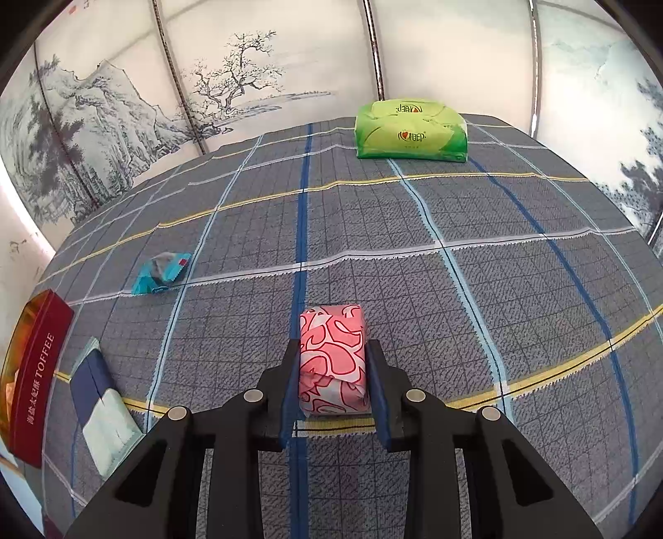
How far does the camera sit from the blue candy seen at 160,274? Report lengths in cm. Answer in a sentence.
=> It's roughly 17.5 cm from the lens.
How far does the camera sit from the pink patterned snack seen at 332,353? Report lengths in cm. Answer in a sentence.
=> It's roughly 10.6 cm from the lens.
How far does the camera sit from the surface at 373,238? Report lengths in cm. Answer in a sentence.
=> It's roughly 18.6 cm from the lens.
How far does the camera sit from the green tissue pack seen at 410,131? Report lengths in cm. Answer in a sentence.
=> It's roughly 24.1 cm from the lens.
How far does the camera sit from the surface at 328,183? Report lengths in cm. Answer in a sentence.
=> It's roughly 25.4 cm from the lens.
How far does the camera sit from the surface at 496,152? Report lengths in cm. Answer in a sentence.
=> It's roughly 27.1 cm from the lens.
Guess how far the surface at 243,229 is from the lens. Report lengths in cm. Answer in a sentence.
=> That's 22.5 cm.
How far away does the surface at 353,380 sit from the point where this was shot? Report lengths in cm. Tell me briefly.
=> Roughly 9.7 cm from the viewpoint.
